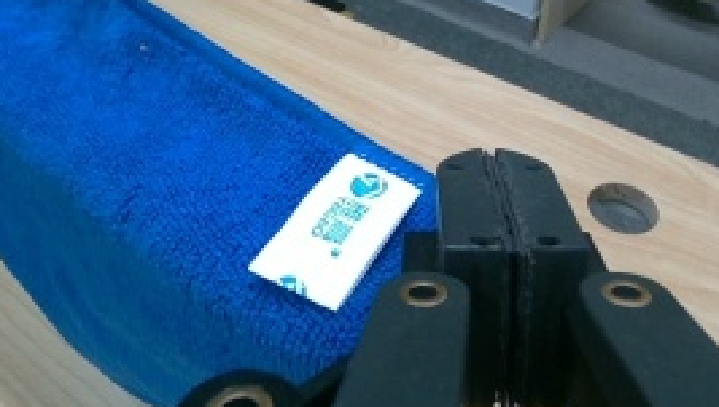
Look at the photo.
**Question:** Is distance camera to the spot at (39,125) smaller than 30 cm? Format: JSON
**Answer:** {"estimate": true}

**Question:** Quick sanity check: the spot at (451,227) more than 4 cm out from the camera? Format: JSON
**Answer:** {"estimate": true}

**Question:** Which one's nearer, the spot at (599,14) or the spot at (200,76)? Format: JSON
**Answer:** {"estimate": "spot at (200,76)"}

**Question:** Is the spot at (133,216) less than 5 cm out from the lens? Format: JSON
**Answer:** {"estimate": false}

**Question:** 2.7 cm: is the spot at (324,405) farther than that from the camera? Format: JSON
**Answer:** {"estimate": true}

